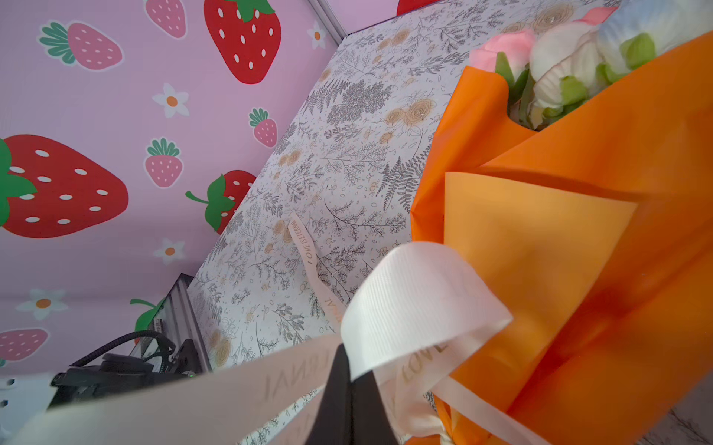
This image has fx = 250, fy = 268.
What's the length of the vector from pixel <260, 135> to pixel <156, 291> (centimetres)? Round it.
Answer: about 44 cm
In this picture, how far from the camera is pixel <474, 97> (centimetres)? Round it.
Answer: about 19 cm
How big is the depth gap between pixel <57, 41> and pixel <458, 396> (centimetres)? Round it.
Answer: about 29 cm
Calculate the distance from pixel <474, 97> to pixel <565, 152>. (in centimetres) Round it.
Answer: about 7 cm
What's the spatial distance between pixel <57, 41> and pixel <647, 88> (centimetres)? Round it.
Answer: about 72 cm
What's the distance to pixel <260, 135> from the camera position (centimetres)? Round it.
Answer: about 65 cm
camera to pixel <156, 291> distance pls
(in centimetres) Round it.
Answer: about 60 cm
